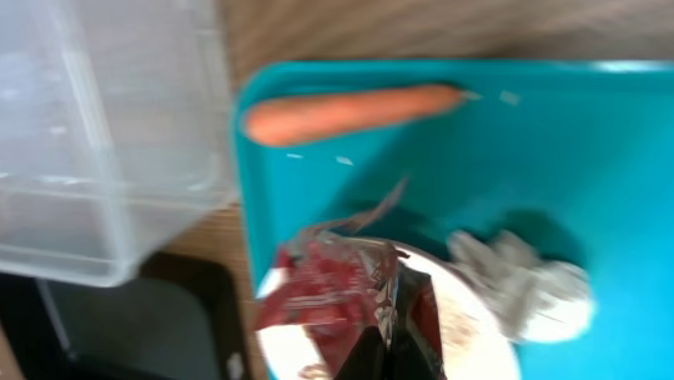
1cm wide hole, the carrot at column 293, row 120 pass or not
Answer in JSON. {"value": false}
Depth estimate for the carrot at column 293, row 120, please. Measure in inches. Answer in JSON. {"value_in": 9}
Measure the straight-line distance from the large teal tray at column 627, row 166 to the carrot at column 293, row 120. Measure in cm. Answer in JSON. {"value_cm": 18}
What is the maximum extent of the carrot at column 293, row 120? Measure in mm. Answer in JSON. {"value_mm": 125}
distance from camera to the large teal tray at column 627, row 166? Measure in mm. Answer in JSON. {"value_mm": 204}
